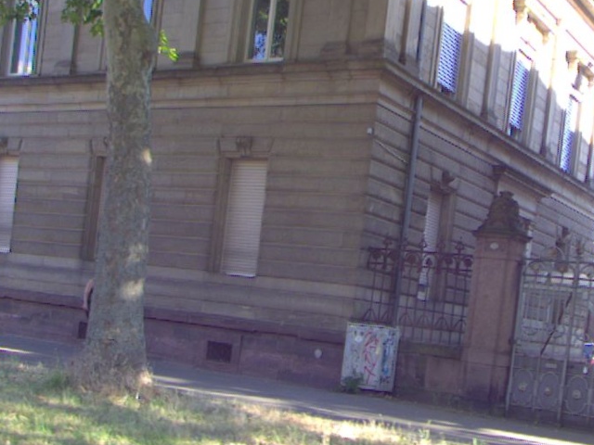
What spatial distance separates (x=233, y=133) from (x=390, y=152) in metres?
3.13

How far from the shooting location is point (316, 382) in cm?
1560

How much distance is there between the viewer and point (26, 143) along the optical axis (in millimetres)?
20806

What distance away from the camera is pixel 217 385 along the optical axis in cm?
1428

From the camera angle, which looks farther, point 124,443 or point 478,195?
point 478,195

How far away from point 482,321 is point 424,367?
127 cm

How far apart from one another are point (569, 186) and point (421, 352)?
34.8ft

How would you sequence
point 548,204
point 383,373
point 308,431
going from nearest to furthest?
1. point 308,431
2. point 383,373
3. point 548,204

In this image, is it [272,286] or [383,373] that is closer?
[383,373]

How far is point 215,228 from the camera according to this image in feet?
57.6

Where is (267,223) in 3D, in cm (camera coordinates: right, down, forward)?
(-50, 4, 1676)

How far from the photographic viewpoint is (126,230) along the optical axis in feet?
35.5

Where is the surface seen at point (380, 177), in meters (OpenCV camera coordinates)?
(1.47, -0.74, 15.99)

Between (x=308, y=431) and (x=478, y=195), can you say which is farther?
(x=478, y=195)

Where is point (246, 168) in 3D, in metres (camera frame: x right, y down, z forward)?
(-0.93, -0.96, 17.64)

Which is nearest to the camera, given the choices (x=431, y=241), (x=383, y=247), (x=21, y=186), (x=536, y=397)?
(x=536, y=397)

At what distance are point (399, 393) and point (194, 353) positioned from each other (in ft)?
14.3

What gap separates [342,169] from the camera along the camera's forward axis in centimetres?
1601

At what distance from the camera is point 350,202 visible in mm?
15824

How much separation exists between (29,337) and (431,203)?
354 inches

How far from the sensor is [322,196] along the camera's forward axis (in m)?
16.2

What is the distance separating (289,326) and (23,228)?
24.6 ft

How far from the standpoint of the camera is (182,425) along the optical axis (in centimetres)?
921
